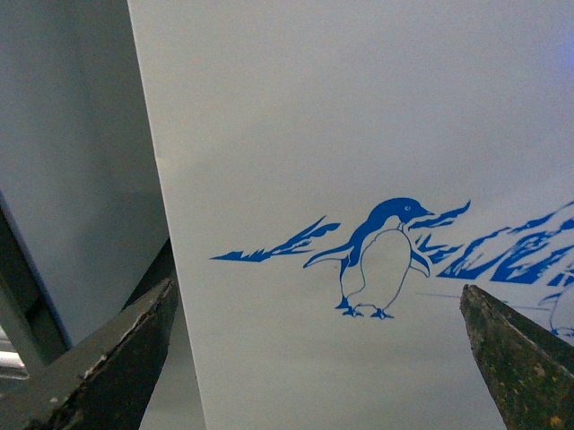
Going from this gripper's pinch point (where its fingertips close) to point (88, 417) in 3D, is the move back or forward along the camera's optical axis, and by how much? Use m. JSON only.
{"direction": "back", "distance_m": 0.038}

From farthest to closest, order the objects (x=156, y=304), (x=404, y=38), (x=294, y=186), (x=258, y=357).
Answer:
(x=258, y=357) → (x=294, y=186) → (x=404, y=38) → (x=156, y=304)

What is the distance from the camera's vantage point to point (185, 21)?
8.22 inches

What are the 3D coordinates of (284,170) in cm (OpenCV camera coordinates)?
(-0.1, -3.5, 25.0)

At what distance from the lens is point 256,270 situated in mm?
296

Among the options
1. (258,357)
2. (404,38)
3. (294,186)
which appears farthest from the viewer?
(258,357)

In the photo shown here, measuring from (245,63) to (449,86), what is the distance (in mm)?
124

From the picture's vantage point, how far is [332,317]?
313mm

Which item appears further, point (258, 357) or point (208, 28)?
point (258, 357)

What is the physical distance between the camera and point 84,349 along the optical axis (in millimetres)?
71

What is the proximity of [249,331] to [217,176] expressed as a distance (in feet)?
0.50

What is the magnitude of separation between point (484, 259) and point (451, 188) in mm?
66

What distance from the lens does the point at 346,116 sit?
0.745ft

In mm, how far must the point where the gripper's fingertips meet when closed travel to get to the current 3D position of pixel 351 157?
156

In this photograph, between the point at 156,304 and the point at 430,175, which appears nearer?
the point at 156,304

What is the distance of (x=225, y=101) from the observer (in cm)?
22.9

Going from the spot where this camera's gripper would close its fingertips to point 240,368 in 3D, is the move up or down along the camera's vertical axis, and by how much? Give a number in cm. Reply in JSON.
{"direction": "down", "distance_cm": 12.7}

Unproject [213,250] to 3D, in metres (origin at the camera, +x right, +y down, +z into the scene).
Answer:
(-0.059, 0.024, 0.291)

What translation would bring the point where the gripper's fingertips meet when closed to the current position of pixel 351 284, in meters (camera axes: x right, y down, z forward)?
(0.044, 0.031, 0.191)

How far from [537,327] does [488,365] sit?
0.02m

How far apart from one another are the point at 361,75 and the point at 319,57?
0.090ft

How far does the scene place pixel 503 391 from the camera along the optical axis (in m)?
0.08

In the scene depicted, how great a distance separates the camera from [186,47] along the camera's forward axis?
21.6 centimetres

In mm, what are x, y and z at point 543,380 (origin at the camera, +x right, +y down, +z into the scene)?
(52, 32, 72)

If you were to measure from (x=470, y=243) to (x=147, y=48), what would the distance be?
0.26 meters

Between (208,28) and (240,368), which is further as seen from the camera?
(240,368)

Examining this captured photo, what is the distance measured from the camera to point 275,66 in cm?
21.6
